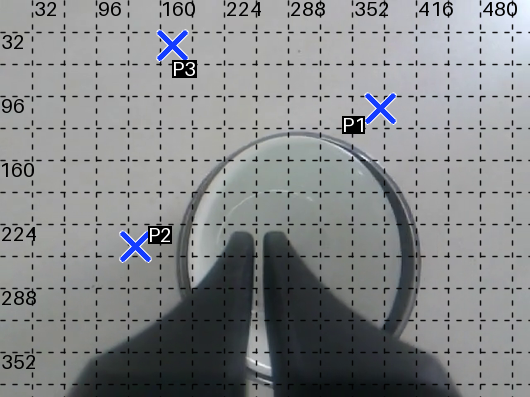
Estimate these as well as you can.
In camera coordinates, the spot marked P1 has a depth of 354 mm.
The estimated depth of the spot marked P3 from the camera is 318 mm.
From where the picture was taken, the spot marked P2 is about 280 mm away.
